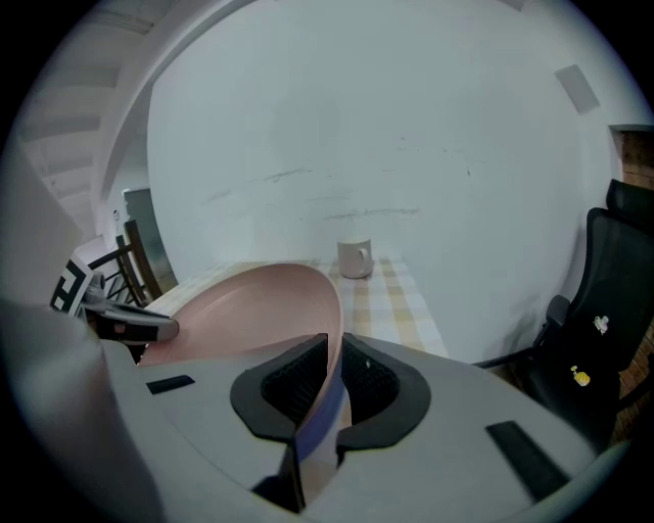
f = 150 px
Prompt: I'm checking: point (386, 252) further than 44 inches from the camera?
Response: no

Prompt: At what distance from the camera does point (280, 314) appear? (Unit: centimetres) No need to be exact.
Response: ~18 centimetres

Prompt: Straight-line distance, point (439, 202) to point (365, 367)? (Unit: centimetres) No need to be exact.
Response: ~47 centimetres

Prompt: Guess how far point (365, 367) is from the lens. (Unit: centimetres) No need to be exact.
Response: ~7 centimetres

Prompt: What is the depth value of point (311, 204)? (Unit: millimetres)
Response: ~456 millimetres

